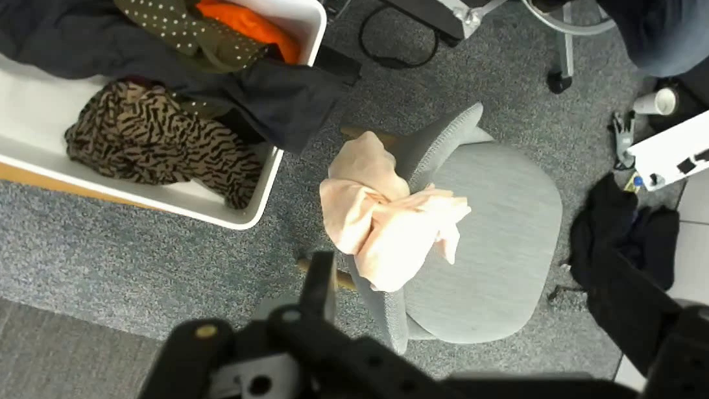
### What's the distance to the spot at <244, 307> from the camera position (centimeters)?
133.2 cm

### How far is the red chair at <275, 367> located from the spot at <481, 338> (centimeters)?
not in this picture

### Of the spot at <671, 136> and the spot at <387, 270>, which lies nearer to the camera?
the spot at <387, 270>

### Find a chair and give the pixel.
<497, 246>

